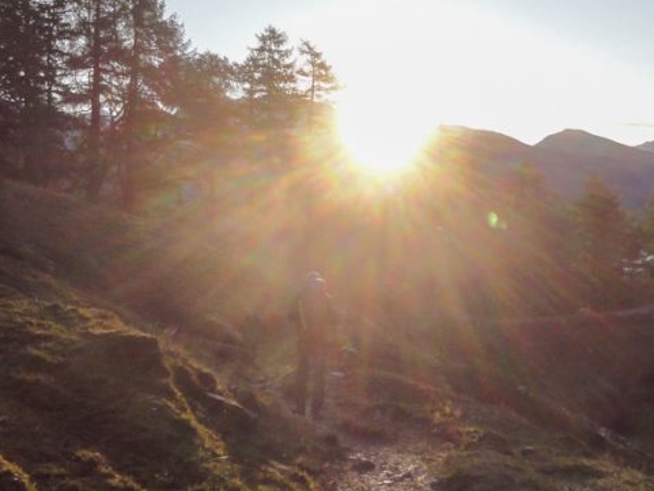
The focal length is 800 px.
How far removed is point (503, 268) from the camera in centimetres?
5258

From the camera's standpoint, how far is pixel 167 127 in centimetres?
3641

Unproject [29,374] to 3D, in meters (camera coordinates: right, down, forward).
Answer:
(-3.54, 1.53, 10.35)

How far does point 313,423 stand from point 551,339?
24.1 metres

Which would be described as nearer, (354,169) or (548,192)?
(354,169)

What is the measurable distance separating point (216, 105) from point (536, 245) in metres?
28.3

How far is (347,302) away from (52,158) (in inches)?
536

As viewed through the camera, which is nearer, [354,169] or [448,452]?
[448,452]

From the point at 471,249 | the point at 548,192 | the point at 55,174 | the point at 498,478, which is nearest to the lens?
the point at 498,478

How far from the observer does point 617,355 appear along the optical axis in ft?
115

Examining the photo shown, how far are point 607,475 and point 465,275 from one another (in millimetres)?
34957

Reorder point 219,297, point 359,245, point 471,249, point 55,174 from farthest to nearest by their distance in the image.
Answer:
point 471,249
point 359,245
point 55,174
point 219,297

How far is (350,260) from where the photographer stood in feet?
137

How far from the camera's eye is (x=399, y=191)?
164 feet

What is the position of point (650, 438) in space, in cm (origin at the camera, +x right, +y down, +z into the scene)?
(1117, 664, 2698)

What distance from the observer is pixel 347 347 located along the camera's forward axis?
861 inches

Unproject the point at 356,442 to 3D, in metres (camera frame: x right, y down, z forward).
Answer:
(0.57, 3.41, 14.28)

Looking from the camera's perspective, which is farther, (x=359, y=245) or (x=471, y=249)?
(x=471, y=249)

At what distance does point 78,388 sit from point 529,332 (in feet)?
95.3

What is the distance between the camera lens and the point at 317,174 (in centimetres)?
4287

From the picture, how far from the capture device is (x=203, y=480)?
9427 millimetres

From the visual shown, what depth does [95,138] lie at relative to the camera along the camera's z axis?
33025mm

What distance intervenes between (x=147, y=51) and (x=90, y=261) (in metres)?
14.3
